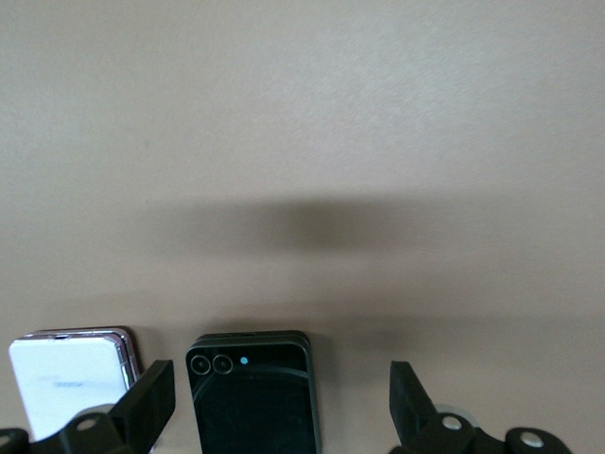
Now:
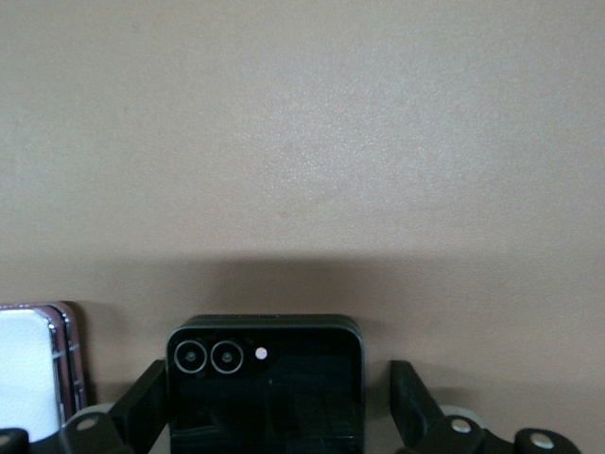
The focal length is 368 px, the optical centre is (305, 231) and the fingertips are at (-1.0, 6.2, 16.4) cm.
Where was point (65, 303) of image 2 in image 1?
[122, 328]
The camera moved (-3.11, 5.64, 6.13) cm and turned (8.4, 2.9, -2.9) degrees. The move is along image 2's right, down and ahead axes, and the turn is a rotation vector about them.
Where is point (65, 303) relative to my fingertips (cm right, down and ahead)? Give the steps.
Match in image 1: (122, 328)
Lens distortion: small
With the camera's turn undone = (122, 328) rotated by (-8.4, -2.9, 2.9) degrees = (81, 381)
Parallax in y = 381 − 303 = 78 px
Pixels from centre = 381 − 231 = 150 px
Depth = (focal length × move down − pixels from centre × move ahead) / parallax = (368 × 5.64 − 150 × 6.13) / 78 = (2075.52 − 919.5) / 78 = 1156.02 / 78 = 14.8 cm
Right of the camera = (x − centre x) × depth / focal length = (65 − 305) × 14.8 / 368 = -9.7 cm
Down from the camera = (y − centre y) × depth / focal length = (303 − 231) × 14.8 / 368 = 2.9 cm
Offset = (right, down, depth) − fingertips = (-9.7, 2.9, 14.8) − (-1.0, 6.2, 16.4) = (-8.7, -3.3, -1.6) cm
Between the fingers? no
